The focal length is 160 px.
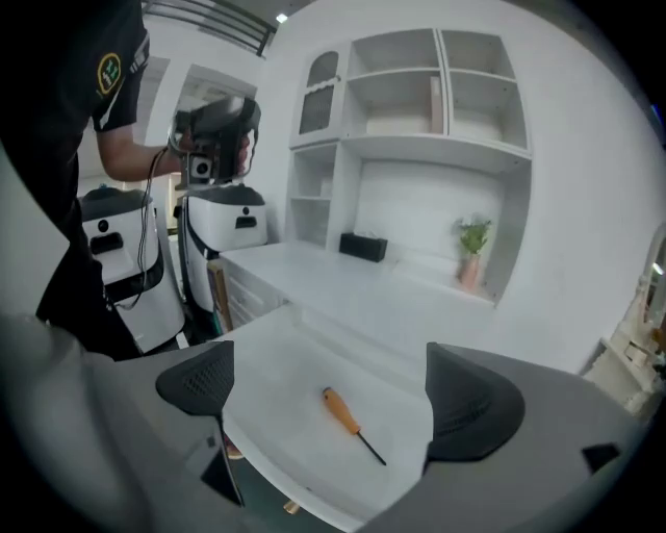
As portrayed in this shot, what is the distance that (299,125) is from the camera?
0.63m

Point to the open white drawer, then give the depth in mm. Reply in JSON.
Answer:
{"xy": [276, 380], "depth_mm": 276}

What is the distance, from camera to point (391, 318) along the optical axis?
32.7 centimetres

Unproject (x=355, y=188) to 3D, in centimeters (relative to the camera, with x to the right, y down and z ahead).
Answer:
(12.1, -41.0, 77.5)

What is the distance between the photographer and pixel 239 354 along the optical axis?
296 millimetres

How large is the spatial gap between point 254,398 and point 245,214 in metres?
0.98

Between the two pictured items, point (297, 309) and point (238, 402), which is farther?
point (297, 309)

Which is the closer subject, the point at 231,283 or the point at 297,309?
the point at 297,309

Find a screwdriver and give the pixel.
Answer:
[350,420]

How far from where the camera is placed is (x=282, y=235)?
1.23m

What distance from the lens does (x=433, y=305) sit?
0.39 meters

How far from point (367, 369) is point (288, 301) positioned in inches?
10.52

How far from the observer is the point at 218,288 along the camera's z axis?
2.071 ft

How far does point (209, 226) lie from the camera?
2.477 feet

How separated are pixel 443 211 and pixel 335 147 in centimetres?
58.0

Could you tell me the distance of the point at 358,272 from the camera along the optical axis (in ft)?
1.88

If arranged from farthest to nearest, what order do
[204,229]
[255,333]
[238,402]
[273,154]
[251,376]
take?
[273,154] → [204,229] → [255,333] → [251,376] → [238,402]

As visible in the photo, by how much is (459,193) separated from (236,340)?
38.23 inches

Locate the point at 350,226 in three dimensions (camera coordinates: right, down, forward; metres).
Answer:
(0.098, -0.222, 0.847)
